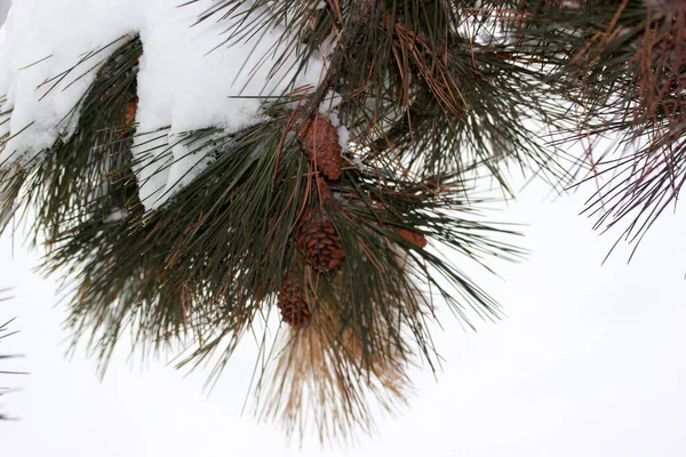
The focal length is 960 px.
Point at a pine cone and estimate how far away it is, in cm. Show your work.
Location: (322, 145)
Endpoints: (314, 117), (334, 179)
Size in the image = √((334 − 314)² + (179 − 117)²) = 65 px
Real size ≈ 6.0 cm
Depth = focal length × real size ÷ size in the image = 960 × 6.0 ÷ 65 = 88.6 cm
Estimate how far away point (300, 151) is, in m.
0.880
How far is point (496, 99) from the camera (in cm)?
98.4
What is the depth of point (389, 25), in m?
0.837
